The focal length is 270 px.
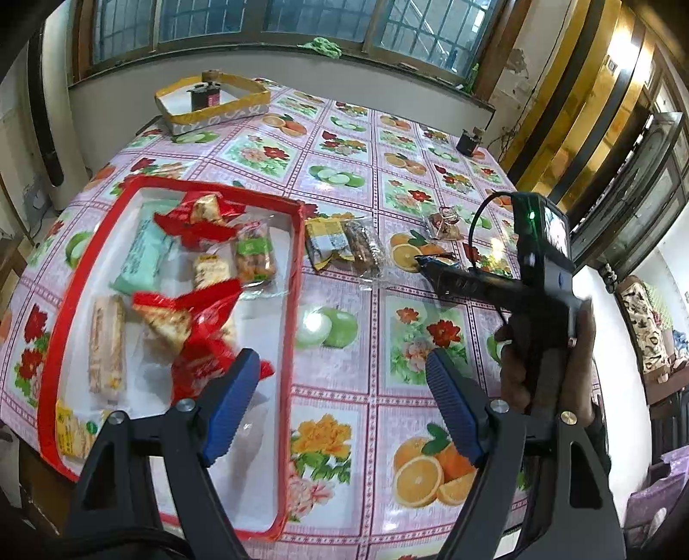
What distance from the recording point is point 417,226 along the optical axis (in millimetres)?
348

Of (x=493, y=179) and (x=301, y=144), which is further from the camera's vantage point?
(x=493, y=179)

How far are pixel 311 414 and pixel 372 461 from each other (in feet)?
0.199

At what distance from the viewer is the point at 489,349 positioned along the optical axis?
256 millimetres

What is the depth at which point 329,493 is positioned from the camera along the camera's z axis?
0.477 ft

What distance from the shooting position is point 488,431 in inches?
2.49

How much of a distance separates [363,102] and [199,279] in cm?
131.4

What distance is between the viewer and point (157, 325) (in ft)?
0.395

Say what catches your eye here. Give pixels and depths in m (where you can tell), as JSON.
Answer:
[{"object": "red packet", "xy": [202, 340], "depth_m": 0.121}, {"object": "yellow box", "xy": [215, 103]}, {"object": "red-rimmed tray", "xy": [292, 302], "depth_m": 0.199}]

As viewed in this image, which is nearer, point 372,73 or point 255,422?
point 255,422

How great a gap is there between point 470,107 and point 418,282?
137.5 centimetres

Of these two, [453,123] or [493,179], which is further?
[453,123]

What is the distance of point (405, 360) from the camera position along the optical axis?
229 millimetres

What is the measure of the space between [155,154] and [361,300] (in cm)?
34.6

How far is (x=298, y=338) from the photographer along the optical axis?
8.64 inches

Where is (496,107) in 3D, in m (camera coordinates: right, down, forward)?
(0.861, -0.983, 1.039)

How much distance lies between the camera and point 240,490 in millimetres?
128

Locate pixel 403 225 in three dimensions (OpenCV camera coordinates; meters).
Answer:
(0.083, -0.079, 0.342)
